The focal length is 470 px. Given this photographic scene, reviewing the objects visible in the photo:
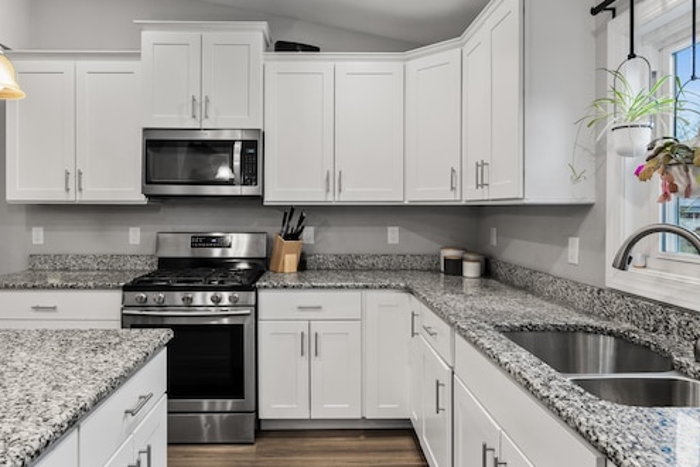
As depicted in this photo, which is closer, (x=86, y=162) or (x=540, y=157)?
(x=540, y=157)

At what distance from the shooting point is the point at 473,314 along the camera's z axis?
6.12ft

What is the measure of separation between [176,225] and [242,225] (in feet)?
1.51

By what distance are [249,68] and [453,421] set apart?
220cm

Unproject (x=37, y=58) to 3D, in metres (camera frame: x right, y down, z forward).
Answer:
(-1.96, -1.09, 2.77)

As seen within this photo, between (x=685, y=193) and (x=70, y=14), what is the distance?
3649 mm

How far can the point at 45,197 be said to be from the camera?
9.31 ft

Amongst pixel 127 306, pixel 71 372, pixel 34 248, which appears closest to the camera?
pixel 71 372

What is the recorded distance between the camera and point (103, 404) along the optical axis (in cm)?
105

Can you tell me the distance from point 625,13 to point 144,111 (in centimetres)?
249

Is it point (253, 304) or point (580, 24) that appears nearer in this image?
point (580, 24)

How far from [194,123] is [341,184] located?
0.98m

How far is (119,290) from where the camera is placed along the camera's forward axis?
101 inches

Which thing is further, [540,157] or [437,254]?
[437,254]

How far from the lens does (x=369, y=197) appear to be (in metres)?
2.94

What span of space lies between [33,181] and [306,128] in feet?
5.75

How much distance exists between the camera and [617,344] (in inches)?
65.3

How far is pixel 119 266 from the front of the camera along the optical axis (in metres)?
3.16

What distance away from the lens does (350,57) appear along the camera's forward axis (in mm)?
2857

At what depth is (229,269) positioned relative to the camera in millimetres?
3069

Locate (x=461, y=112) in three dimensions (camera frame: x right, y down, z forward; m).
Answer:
(0.61, -0.67, 2.59)

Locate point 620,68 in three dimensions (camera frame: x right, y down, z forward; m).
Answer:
(0.97, -0.60, 1.72)

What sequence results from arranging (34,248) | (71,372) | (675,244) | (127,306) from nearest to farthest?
(71,372) < (675,244) < (127,306) < (34,248)
